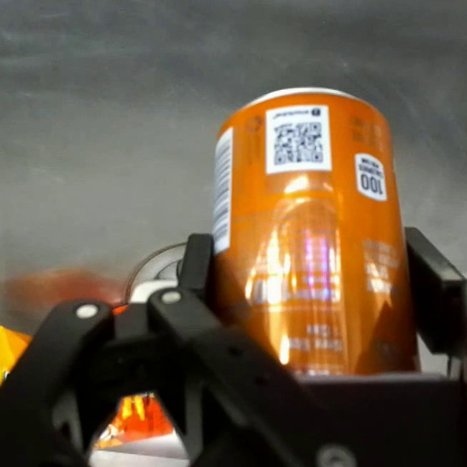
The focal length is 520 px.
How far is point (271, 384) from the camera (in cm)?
8.4
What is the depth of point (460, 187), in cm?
27.6
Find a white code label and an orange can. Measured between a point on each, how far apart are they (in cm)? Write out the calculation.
White code label: at (371, 171), depth ~ 14.6 cm
Orange can: at (310, 266), depth ~ 13.1 cm
Offset across the image ~ 3.2 cm
Depth offset = 14.6 - 13.1 = 1.5 cm
Total distance = sqrt(offset across the image**2 + depth offset**2) = sqrt(3.2**2 + 1.5**2) = 3.5 cm
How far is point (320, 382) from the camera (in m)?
0.094
